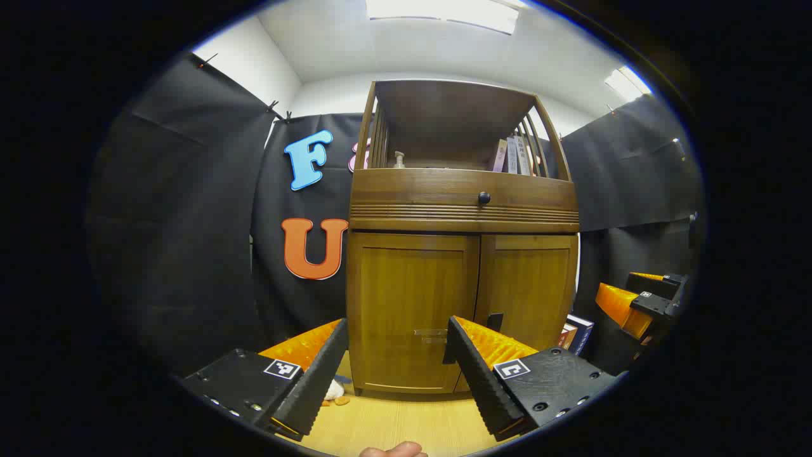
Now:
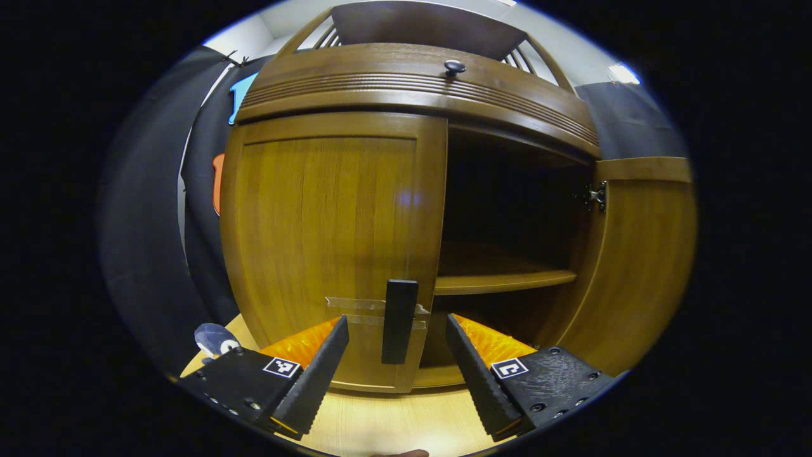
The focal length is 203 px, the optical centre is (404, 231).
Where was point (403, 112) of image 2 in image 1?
[456, 234]
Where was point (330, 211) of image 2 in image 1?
[420, 289]
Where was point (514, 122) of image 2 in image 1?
[518, 231]
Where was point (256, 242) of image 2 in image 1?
[373, 304]
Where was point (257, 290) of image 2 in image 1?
[367, 331]
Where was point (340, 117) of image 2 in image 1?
[424, 239]
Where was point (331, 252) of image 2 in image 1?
[420, 309]
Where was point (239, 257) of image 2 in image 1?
[357, 312]
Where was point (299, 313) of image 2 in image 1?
[393, 343]
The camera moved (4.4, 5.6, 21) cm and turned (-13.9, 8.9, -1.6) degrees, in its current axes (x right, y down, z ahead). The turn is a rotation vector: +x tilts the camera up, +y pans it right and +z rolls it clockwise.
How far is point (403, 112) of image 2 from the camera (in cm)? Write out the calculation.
In image 1: (456, 234)
Lens distortion: too large to triangulate
Depth by eye ≈ 18.3 cm
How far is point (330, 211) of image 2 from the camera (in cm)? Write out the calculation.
In image 1: (420, 289)
Lens distortion: too large to triangulate
Depth by eye ≈ 19.7 cm
